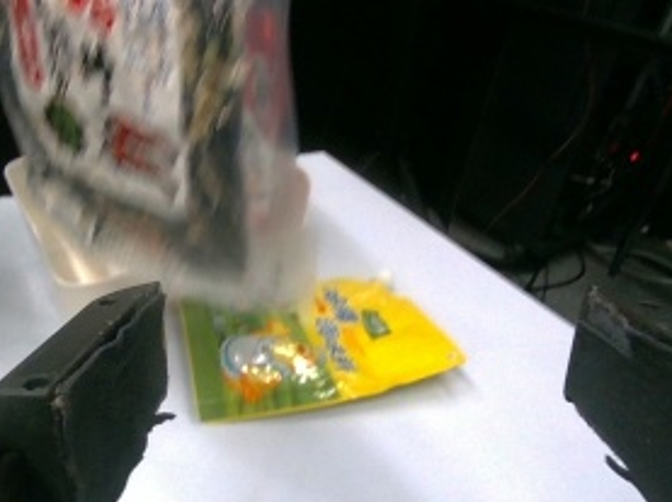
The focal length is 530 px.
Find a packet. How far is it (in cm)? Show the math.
Location: (321, 355)
Endpoints: (190, 366), (434, 326)
Size in pixels = √((434 − 190)² + (366 − 326)²) = 247 px
Real size ≈ 19.8 cm
Distance from the camera = focal length × real size ÷ size in pixels = 530 × 19.8 ÷ 247 = 42.5 cm
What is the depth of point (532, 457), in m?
0.367
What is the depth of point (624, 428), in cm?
8.0
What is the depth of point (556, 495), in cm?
34.3
